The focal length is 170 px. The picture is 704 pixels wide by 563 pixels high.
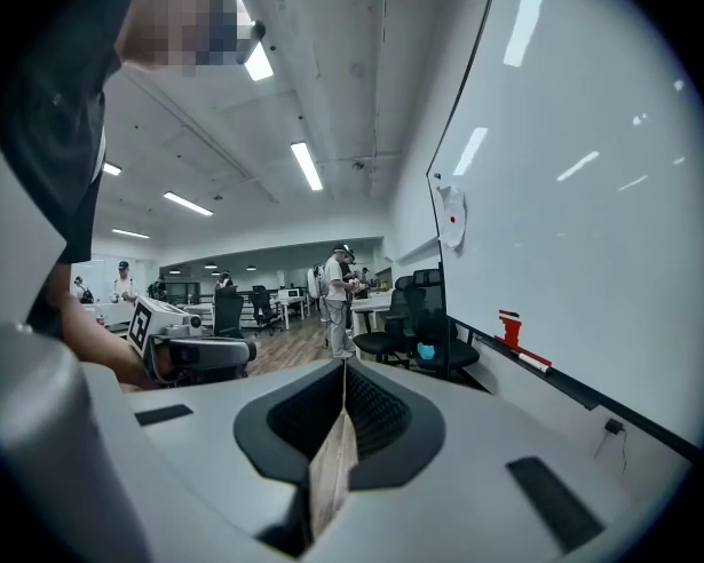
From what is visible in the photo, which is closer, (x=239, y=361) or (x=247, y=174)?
(x=239, y=361)

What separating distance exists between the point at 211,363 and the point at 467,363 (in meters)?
1.540

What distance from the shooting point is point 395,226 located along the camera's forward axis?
3.460 metres

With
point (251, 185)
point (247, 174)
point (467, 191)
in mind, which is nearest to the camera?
point (467, 191)

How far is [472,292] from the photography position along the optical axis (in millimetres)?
653

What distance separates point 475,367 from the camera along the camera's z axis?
127.5cm

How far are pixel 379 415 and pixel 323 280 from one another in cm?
261.0

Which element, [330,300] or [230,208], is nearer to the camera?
[330,300]

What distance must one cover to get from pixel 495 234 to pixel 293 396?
659mm

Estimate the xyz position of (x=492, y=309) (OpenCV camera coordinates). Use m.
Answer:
(0.496, 0.101, 0.513)

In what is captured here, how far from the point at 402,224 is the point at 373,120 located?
5.674ft

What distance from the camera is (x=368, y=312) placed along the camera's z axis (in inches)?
82.97

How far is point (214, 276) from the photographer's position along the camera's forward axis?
4342 mm

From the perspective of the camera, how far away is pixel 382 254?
433.5 centimetres

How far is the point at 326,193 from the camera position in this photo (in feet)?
12.055

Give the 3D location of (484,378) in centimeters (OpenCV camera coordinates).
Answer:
(110.2, 80.8, 113.3)

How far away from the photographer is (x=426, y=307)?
5.539ft

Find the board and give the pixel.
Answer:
[578, 191]
